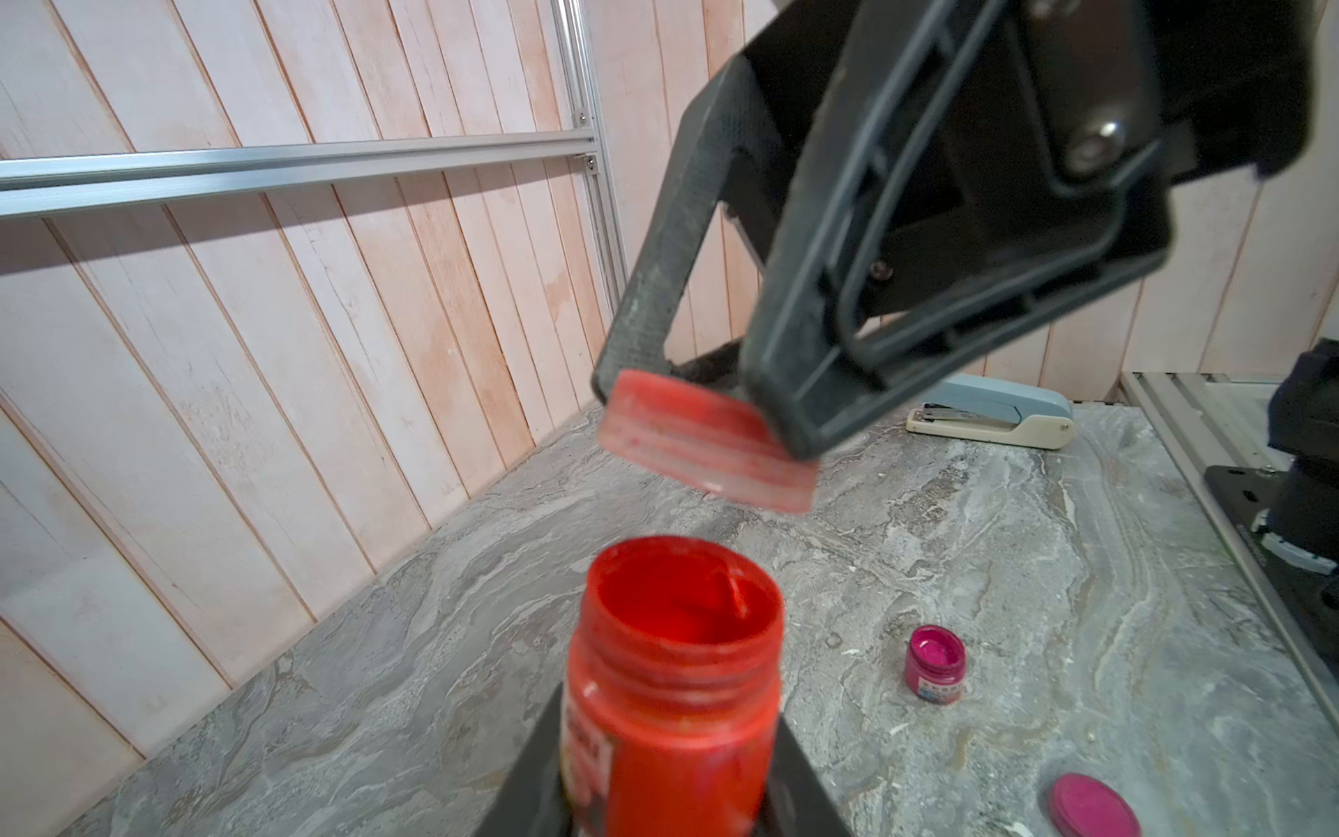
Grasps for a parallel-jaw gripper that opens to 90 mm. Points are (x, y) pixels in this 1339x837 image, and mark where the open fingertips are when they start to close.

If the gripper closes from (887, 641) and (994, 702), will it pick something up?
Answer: Yes

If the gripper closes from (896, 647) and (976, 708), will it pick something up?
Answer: Yes

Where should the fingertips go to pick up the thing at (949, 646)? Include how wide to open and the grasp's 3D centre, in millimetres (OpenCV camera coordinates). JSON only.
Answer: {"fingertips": [[888, 657], [981, 692]], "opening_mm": 53, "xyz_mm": [177, 149, 302]}

